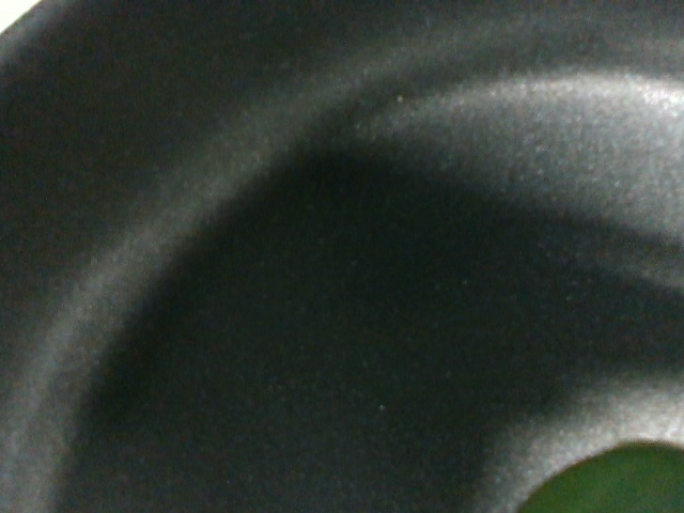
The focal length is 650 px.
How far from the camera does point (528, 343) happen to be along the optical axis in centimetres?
10.6

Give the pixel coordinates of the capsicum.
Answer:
[613,484]

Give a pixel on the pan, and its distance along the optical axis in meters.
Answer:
(213, 267), 0.107 meters

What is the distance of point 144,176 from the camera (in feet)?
0.320

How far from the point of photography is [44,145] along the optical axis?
0.279 feet

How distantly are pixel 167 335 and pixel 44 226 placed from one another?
0.086 feet

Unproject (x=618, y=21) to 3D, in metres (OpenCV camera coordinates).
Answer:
(0.042, -0.036, 0.100)

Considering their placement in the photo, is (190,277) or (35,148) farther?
(190,277)

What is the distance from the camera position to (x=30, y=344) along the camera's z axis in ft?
0.323

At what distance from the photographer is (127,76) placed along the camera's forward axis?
0.281 ft

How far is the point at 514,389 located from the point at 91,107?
7.6cm

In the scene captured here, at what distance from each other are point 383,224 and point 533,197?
0.082ft

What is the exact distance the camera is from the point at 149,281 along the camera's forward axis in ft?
0.344

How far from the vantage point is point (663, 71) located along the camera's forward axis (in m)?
0.104

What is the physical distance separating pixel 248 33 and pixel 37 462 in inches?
2.88

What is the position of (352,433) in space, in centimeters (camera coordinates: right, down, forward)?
(0.1, 2.9, 10.7)

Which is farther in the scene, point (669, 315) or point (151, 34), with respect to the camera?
point (669, 315)

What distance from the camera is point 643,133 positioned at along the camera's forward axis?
106 millimetres
